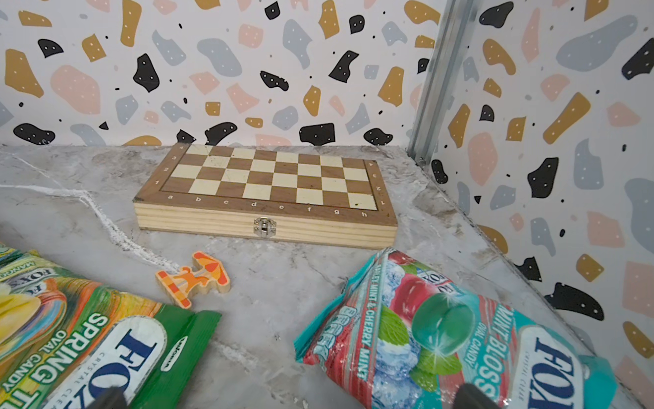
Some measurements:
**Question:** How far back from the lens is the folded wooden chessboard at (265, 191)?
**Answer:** 319 millimeters

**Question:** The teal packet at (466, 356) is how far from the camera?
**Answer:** 192 millimeters

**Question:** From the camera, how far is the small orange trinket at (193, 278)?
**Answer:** 247 millimeters

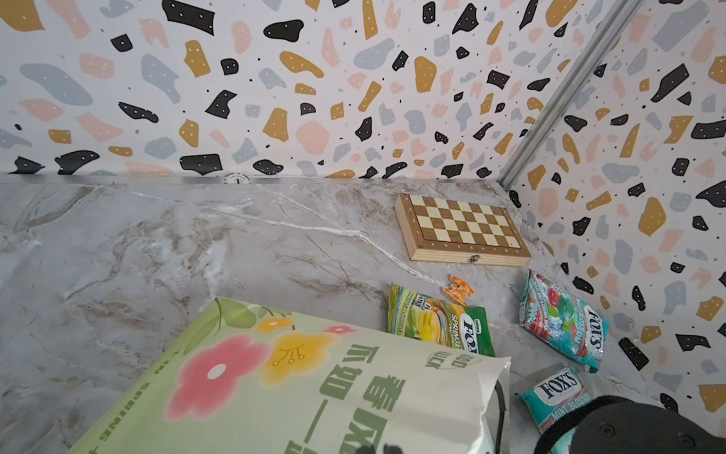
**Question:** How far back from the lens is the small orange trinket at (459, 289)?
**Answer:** 560 millimeters

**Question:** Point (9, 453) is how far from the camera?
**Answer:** 295 millimeters

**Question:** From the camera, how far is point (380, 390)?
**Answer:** 177 millimeters

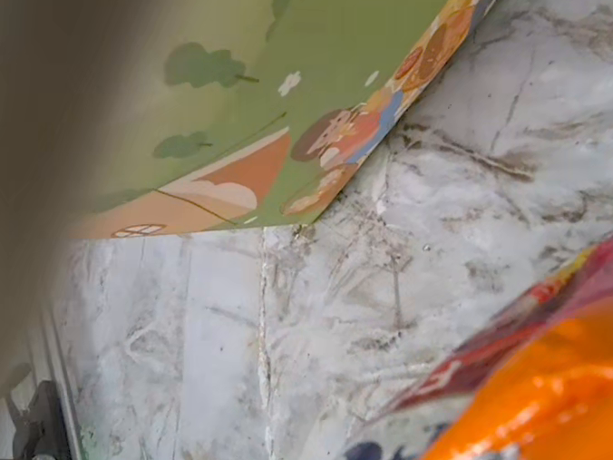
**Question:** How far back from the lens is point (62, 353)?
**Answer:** 549 millimeters

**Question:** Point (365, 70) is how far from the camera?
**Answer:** 228 millimeters

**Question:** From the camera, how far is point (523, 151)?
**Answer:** 245 millimeters

